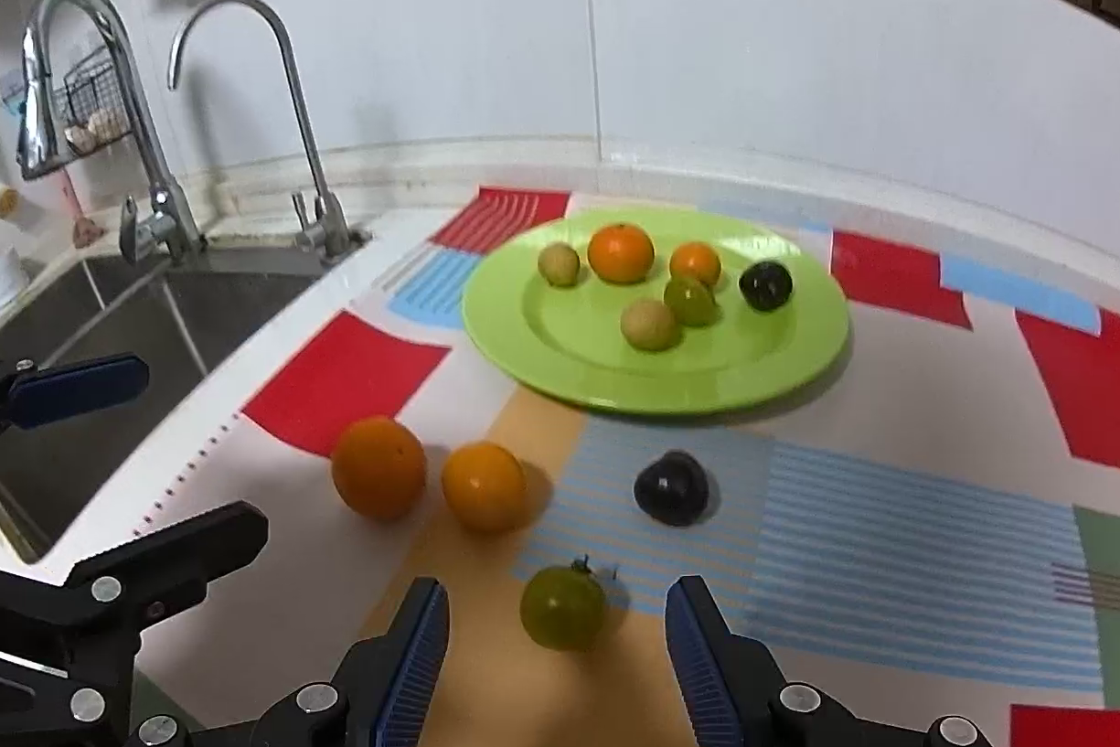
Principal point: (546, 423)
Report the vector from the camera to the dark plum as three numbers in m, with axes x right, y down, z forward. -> (0.042, 0.018, 0.198)
